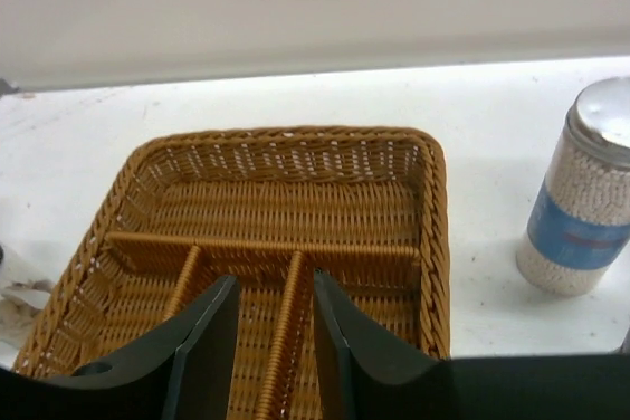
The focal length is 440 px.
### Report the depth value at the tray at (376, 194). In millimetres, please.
Approximately 399 millimetres

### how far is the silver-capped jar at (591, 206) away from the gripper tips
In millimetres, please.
Approximately 206 millimetres

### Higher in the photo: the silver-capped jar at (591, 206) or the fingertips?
The silver-capped jar at (591, 206)

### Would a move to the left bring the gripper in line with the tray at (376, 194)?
No

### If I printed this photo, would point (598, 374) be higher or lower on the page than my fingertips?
Lower

